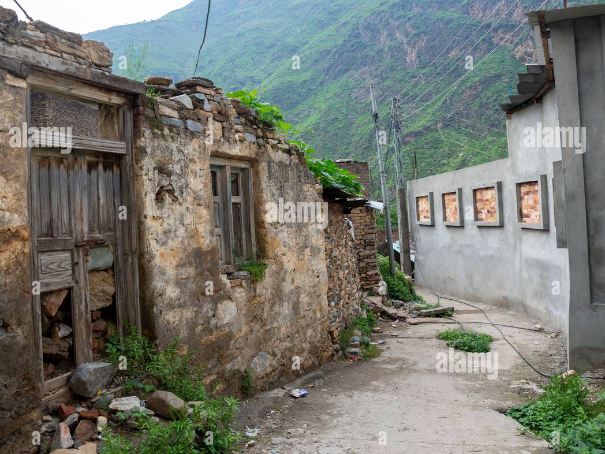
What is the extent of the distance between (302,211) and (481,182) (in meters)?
8.06

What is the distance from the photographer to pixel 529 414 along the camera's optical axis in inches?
216

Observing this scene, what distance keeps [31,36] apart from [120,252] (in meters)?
1.86

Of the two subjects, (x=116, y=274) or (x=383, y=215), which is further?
(x=383, y=215)

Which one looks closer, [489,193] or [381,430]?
[381,430]

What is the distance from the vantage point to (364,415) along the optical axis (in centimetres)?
568

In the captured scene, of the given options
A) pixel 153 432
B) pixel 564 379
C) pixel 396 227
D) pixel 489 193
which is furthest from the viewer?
pixel 396 227

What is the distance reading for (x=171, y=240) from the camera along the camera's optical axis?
4.90 meters

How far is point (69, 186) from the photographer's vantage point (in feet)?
13.7

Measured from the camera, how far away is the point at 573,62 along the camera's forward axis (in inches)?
275

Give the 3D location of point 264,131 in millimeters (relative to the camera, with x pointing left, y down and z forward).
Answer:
(511, -1258, 6803)

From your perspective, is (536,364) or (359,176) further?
(359,176)

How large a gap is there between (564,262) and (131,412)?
8348mm

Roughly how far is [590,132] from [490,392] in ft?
12.2

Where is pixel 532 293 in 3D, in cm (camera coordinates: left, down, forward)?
(-526, 153, 1171)

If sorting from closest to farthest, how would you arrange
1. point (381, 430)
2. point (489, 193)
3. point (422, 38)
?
1. point (381, 430)
2. point (489, 193)
3. point (422, 38)

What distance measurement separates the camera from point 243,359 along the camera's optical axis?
19.5 feet

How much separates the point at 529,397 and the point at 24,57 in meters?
6.50

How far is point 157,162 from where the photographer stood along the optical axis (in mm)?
4783

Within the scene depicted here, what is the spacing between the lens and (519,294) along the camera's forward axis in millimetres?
12422

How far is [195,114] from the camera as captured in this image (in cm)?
539

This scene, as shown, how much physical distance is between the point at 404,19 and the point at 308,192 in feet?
174

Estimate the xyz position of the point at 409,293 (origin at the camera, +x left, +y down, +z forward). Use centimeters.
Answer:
(-311, 194, 1483)
